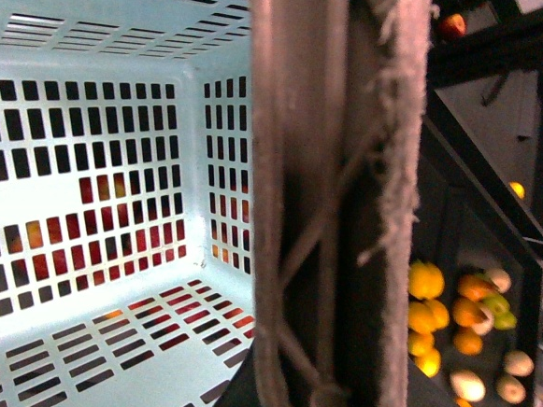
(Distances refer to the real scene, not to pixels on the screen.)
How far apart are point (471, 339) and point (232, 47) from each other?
1037 millimetres

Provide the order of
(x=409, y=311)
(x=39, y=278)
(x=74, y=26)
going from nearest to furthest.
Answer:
(x=74, y=26)
(x=39, y=278)
(x=409, y=311)

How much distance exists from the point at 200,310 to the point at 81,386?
10.6cm

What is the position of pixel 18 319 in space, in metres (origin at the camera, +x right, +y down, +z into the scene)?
(-0.193, 0.089, 0.282)

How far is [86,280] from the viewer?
0.309m

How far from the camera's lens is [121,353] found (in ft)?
0.914

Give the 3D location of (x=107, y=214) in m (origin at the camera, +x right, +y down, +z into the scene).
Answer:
(-0.140, 0.009, 0.317)

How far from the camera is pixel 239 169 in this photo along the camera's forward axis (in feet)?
1.038

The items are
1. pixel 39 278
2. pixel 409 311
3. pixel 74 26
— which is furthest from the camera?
pixel 409 311

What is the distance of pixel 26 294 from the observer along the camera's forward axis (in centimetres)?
28.3

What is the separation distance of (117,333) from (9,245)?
103 millimetres

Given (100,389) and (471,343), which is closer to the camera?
(100,389)

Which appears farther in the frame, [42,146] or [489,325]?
[489,325]

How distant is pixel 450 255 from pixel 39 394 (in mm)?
921

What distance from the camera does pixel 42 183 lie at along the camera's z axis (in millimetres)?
275

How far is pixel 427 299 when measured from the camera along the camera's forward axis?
883 millimetres

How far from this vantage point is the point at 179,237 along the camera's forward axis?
1.167 ft

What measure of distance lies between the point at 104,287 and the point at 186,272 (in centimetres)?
7.5

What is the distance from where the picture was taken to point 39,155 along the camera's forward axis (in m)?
0.273

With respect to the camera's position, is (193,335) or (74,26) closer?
(74,26)

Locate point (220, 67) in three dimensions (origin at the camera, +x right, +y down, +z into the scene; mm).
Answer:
(-40, -106, 292)

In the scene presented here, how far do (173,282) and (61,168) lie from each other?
5.54 inches

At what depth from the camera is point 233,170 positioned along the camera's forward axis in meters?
0.323
